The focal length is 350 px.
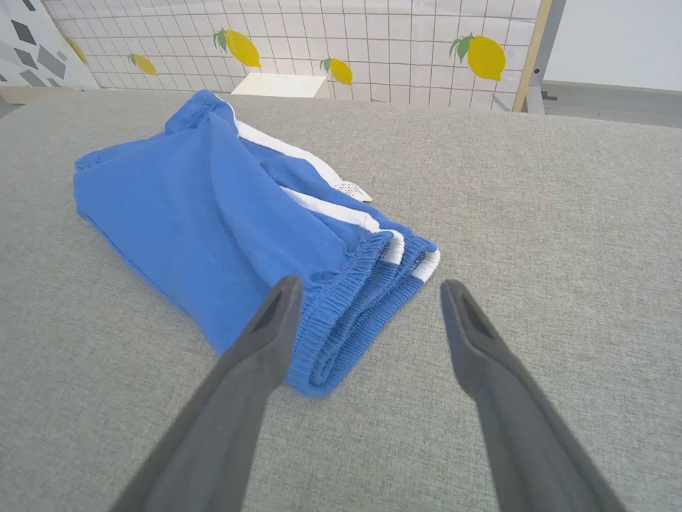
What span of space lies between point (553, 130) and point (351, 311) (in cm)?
26.9

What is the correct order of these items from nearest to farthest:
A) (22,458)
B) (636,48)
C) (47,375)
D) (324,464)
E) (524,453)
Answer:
(524,453)
(324,464)
(22,458)
(47,375)
(636,48)

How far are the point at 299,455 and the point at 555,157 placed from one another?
289 millimetres

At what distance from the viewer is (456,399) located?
0.177 metres

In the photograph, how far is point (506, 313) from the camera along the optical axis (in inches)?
7.80

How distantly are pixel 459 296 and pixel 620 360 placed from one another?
0.476ft

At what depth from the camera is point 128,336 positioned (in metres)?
0.225

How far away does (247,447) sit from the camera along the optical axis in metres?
0.069

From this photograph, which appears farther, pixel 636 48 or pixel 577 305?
pixel 636 48

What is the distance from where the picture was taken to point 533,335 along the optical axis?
0.189m

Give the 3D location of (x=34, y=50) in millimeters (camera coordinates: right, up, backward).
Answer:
(-962, 646, -1092)

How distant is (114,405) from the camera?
20.2cm

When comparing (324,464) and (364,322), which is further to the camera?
(364,322)

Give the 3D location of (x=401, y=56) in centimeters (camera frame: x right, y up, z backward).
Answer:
(13.7, 44.8, -77.7)

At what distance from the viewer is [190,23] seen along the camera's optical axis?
2.859ft

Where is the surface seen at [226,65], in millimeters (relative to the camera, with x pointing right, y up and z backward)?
(-304, 507, -937)

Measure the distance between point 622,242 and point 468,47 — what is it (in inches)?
26.02

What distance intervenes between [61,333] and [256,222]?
0.488ft

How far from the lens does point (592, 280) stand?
20.4cm

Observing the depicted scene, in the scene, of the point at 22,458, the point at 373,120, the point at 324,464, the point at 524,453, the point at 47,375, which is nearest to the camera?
the point at 524,453

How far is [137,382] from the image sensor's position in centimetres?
20.7

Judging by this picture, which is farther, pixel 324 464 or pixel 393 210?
pixel 393 210

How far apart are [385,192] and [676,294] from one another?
19.5 cm
